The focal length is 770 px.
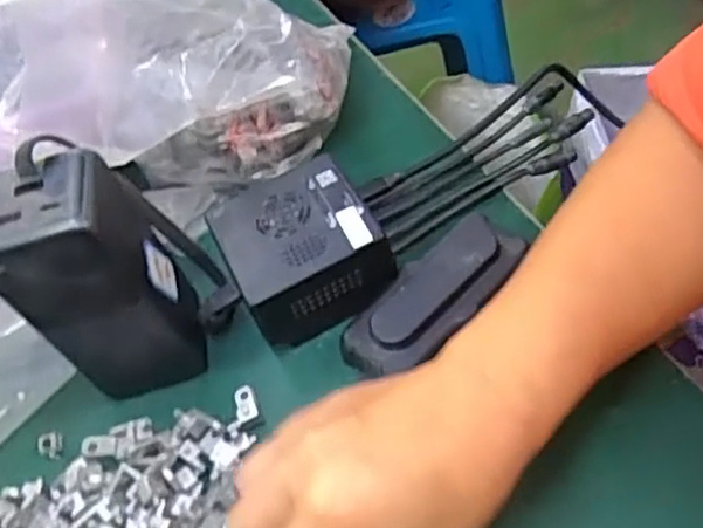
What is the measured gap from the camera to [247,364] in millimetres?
417

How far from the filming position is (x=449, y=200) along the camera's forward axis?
443 millimetres

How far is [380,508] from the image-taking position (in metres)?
0.271

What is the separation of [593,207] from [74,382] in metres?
0.280

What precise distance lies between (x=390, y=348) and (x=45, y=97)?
245 mm

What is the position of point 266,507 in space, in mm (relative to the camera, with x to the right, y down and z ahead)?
(-31, 89, 292)

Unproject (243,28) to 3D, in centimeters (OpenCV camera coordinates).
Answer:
(-5.9, -13.0, 42.6)

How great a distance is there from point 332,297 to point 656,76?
0.625 ft

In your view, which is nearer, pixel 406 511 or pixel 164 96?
pixel 406 511

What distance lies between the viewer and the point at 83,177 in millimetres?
333

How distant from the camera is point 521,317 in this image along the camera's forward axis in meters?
0.306

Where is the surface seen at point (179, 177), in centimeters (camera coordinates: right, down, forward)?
(-10.4, -5.3, 47.9)

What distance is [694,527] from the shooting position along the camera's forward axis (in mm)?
322

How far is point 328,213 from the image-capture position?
0.397 metres

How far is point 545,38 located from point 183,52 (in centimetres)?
117.5

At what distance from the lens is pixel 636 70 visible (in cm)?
65.9

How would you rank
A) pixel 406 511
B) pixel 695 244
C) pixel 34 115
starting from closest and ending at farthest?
pixel 406 511 → pixel 695 244 → pixel 34 115

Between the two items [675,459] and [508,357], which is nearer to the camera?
[508,357]

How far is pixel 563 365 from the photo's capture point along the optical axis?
29.5 cm

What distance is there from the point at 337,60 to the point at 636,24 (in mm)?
1110

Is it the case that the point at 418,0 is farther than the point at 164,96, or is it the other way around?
the point at 418,0

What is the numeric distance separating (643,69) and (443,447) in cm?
50.9

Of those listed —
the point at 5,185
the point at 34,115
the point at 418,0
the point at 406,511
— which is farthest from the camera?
the point at 418,0
